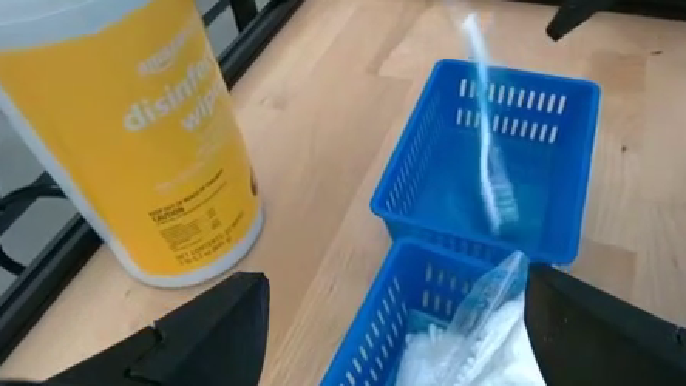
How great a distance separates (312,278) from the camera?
1.067 ft

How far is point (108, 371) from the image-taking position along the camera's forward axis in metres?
0.06

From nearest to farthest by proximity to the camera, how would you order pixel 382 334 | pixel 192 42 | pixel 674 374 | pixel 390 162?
pixel 674 374 → pixel 192 42 → pixel 382 334 → pixel 390 162

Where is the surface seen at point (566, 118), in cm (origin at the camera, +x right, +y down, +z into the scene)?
(15.7, -5.3, 35.0)

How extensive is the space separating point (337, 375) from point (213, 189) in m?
0.13

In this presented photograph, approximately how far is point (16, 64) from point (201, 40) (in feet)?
0.27

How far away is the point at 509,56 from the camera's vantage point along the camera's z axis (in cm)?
45.2

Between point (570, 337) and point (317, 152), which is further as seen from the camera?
point (317, 152)

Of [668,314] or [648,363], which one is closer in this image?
[648,363]

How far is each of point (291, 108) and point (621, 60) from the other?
0.29 meters

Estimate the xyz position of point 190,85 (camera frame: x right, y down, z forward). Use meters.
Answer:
(-0.073, -0.052, 0.241)

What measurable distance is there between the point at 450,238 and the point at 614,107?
0.722ft

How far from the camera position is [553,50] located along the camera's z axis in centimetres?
45.2

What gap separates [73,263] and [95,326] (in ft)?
0.17

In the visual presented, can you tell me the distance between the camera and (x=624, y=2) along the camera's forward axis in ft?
1.54

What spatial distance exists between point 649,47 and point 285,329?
15.72 inches

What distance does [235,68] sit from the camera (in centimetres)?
46.8

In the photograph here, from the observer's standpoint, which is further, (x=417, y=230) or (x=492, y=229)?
(x=492, y=229)

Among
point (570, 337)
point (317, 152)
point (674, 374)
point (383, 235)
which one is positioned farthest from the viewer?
point (317, 152)

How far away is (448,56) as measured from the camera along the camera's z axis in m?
0.46

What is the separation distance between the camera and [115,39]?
20.1 centimetres

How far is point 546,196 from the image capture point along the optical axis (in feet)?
1.13

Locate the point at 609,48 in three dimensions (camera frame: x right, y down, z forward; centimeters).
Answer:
(24.0, -13.0, 44.5)
